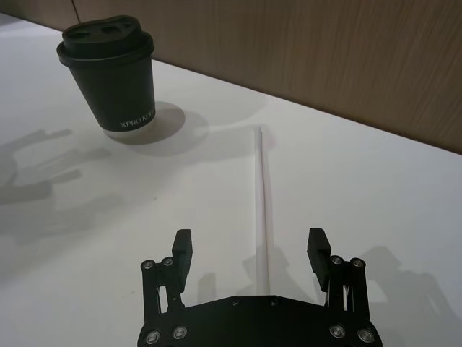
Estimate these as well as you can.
1. For a 6 cm opening, is the black cup narrow enough? Write 1 for yes and 0 for no.
0
